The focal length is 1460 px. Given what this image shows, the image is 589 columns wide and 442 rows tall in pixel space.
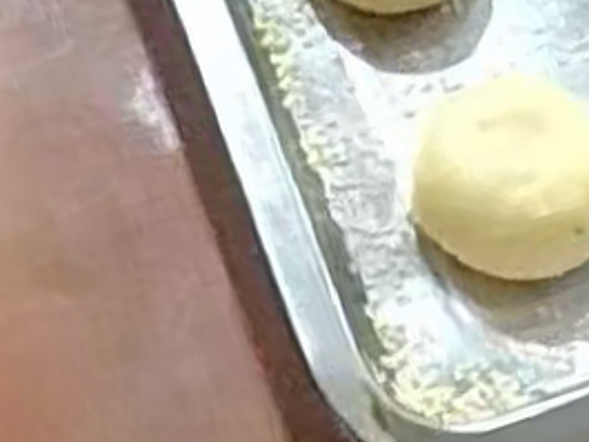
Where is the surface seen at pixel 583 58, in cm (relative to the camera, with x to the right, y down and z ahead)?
(8.1, -4.5, 40.7)

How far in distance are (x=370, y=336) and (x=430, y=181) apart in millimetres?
43

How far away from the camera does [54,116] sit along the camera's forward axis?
453 mm

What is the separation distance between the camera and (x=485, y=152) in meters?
0.367

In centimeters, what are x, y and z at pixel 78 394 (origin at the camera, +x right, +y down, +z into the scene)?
(-6.1, 5.0, 41.8)

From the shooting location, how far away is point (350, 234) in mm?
383

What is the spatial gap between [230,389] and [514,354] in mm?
87

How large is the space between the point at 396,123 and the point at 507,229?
0.181 feet

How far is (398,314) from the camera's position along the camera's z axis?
0.373 metres

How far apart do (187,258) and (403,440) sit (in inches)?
4.67

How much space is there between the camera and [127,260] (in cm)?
42.4

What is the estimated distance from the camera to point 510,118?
1.219 feet

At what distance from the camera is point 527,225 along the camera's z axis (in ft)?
1.175

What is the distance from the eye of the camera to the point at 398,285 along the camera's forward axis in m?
0.377

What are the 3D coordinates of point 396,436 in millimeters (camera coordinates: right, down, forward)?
(23, 48, 324)

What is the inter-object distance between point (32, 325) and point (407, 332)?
4.62 inches

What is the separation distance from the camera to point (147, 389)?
1.362 ft
